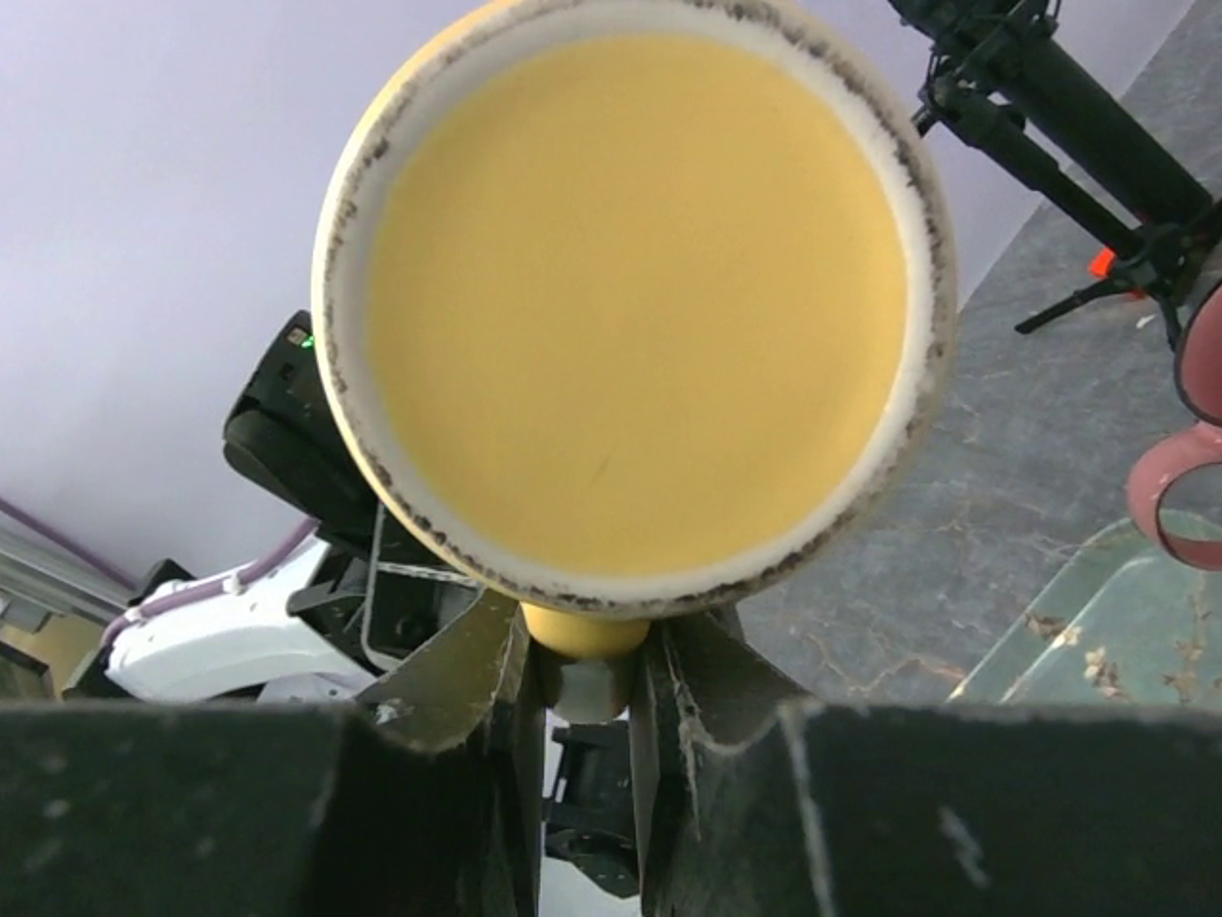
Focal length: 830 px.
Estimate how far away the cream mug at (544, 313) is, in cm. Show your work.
Real size ≈ 5.6 cm
Edge pixels: (314, 313), (953, 313)
Size in the image = 953 − 314 = 639 px
Depth = focal length × real size ÷ size in the image = 830 × 5.6 ÷ 639 = 7.3 cm
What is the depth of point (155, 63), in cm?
62.7
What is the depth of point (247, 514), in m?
0.762
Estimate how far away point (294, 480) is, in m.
0.302
